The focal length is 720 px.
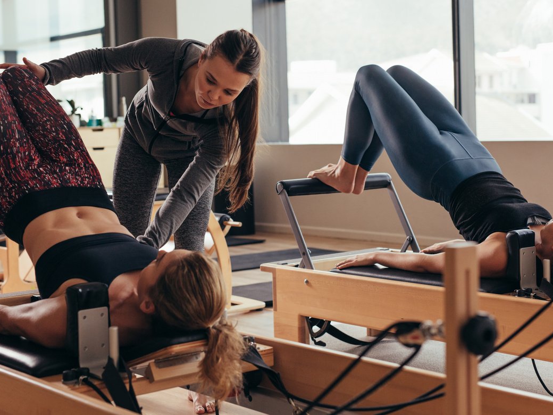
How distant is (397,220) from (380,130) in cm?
276

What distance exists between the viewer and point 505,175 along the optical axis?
15.3 ft

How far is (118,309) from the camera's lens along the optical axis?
5.13 ft

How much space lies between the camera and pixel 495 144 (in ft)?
15.4

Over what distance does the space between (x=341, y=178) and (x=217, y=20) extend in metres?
3.89

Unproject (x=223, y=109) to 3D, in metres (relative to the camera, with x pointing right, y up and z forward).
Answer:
(-0.15, 0.28, 2.08)

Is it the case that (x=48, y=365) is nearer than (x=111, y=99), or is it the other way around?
(x=48, y=365)

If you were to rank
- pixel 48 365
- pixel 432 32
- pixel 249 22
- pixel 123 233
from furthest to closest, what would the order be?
1. pixel 249 22
2. pixel 432 32
3. pixel 123 233
4. pixel 48 365

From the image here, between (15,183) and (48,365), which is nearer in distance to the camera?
(48,365)

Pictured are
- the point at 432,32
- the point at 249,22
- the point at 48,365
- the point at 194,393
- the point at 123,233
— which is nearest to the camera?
the point at 48,365

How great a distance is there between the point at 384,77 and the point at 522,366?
3.70ft

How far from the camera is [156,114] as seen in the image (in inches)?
85.5

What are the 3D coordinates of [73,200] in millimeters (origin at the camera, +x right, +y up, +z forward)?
(-531, 17, 1915)

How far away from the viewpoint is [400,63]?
18.2 ft

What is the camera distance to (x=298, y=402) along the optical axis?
1612mm

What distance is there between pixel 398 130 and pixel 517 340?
0.91 m

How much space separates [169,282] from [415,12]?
4458 millimetres

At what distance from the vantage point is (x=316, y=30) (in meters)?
6.21

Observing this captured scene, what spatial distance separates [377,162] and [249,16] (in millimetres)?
1870

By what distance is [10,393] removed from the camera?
1.39 meters

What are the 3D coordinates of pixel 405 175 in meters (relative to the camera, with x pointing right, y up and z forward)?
(0.47, 0.12, 2.63)

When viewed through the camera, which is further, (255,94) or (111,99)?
(111,99)

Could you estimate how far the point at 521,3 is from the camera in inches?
186
